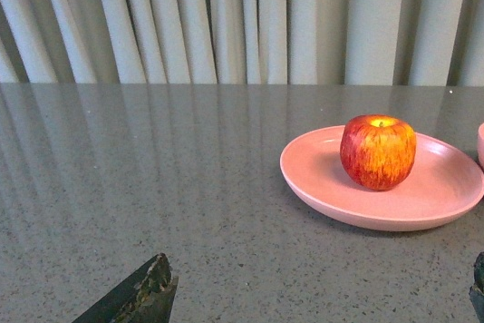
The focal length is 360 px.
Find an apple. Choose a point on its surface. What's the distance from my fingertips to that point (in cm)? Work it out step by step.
Where the fingertips would meet: at (315, 258), depth ≈ 10.2 cm
Apple: at (379, 142), depth ≈ 31.8 cm
Forward = object depth - fingertip depth = 31.8 - 10.2 = 21.6 cm
Right of the fingertips ≈ 7.5 cm
Down from the fingertips ≈ -5.6 cm
Straight-line distance = sqrt(forward^2 + right^2 + down^2) = sqrt(21.6^2 + 7.5^2 + (-5.6)^2) = 23.5 cm
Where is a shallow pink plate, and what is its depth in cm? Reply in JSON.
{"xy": [443, 186], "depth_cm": 35.5}
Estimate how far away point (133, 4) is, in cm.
64.0
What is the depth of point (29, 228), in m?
0.307
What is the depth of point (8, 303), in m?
0.236
